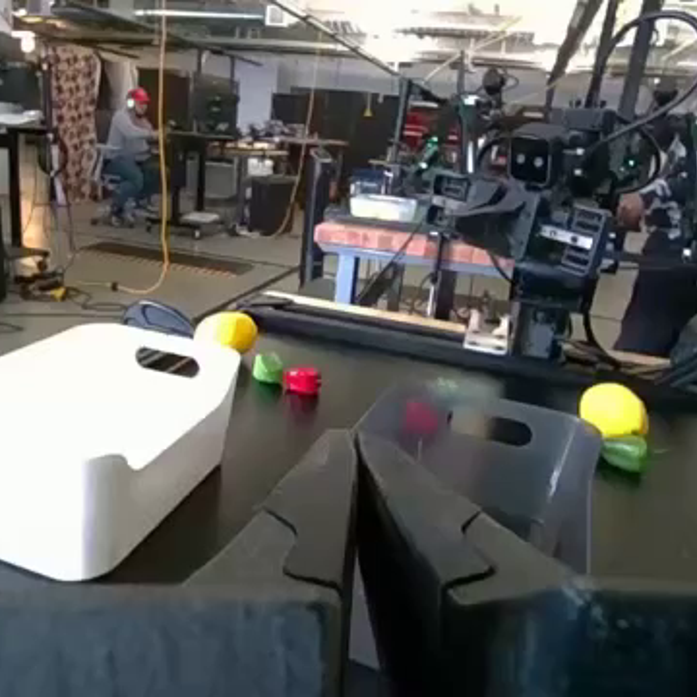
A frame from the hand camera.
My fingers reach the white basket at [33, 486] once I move 147 mm left, 116 mm down and 179 mm forward.
